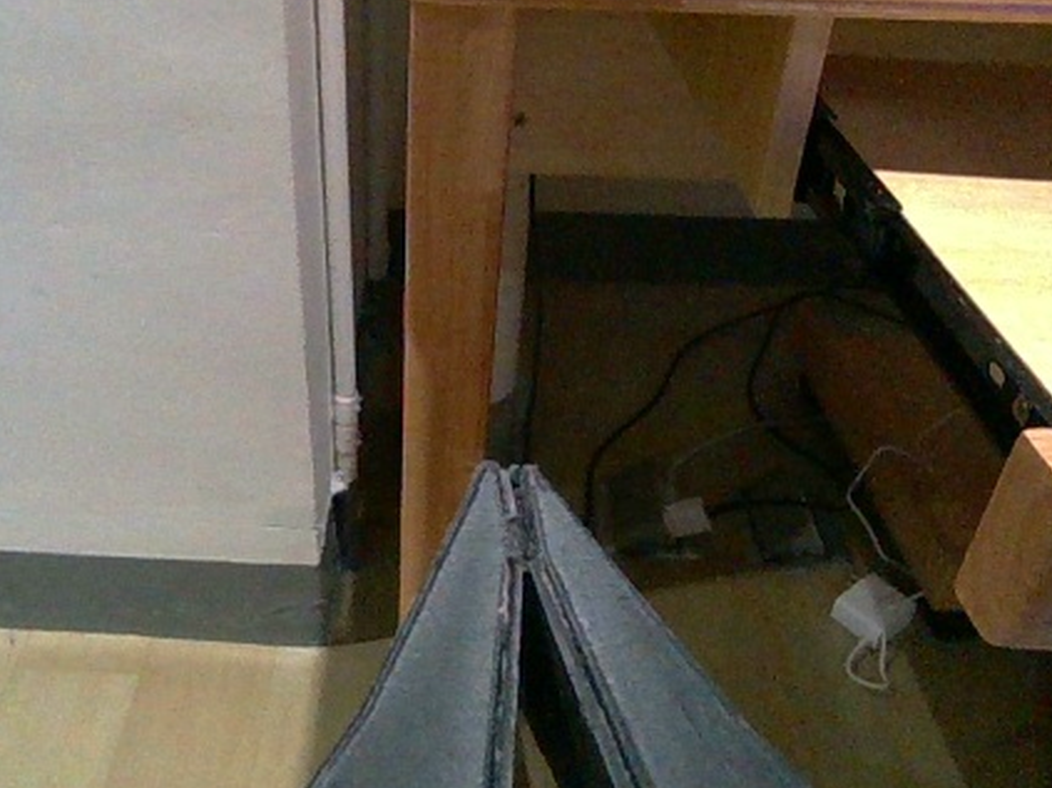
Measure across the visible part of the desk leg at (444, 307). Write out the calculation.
Actual span ~ 3.6 cm
Edges: (405, 306), (492, 309)
Span in pixels = sqrt((492 - 405)**2 + (309 - 306)**2) = 87 px
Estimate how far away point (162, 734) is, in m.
0.890
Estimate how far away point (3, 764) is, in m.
0.864
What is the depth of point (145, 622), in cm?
97.3
